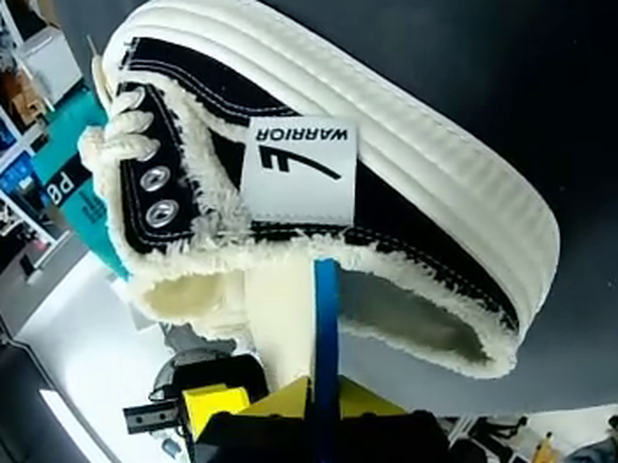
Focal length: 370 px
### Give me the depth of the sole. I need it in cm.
9.6

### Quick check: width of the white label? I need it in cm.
3.2

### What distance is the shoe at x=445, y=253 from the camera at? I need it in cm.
9.6

